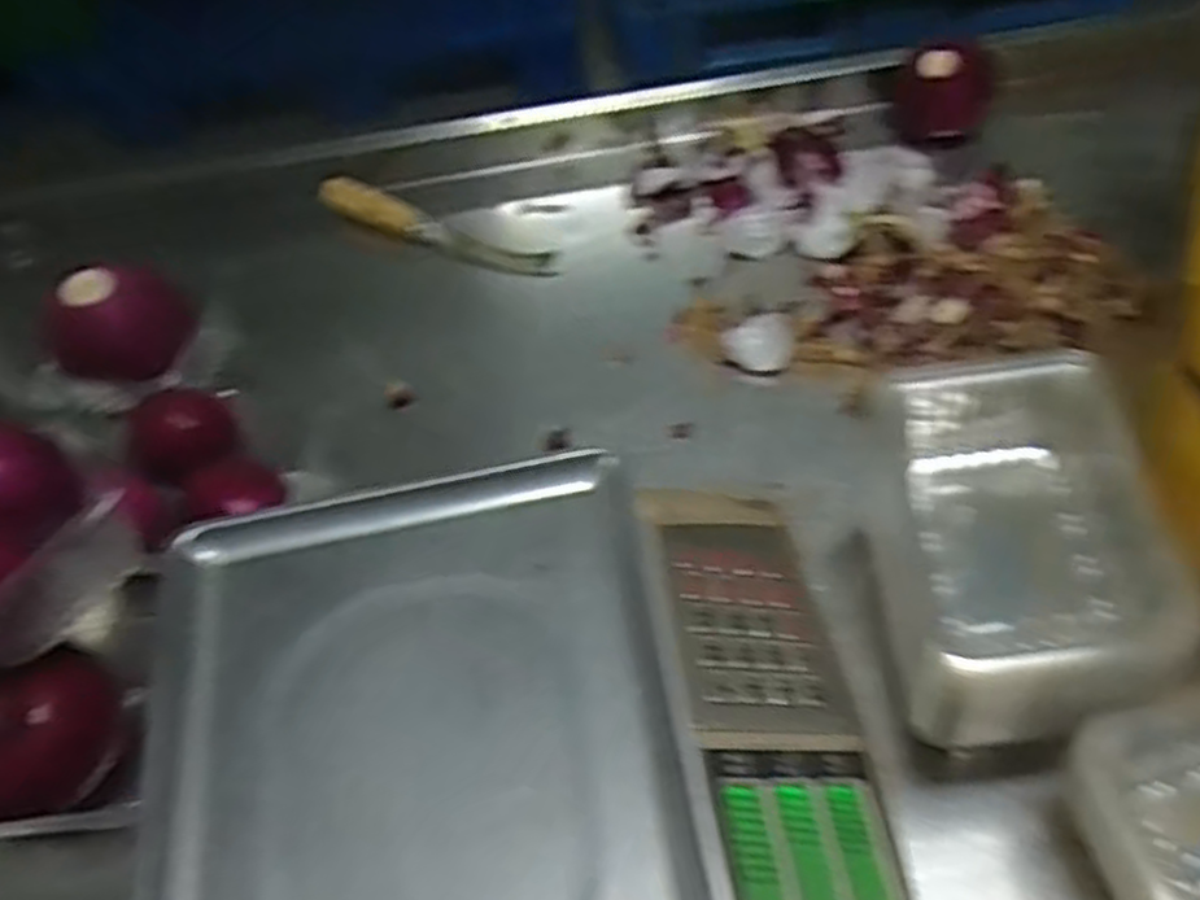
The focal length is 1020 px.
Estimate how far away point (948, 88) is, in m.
0.831
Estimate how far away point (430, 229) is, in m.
0.801
